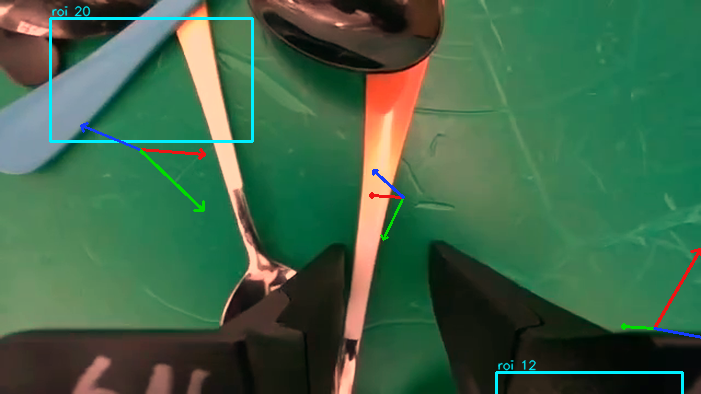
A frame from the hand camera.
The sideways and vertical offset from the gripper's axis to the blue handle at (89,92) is 9.0 cm to the left and 4.8 cm up.
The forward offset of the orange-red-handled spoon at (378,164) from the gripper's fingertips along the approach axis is 0.9 cm.
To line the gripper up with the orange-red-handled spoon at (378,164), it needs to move 0.3 cm to the left.
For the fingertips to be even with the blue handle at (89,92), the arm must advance 1.4 cm.
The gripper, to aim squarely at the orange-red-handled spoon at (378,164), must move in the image up.
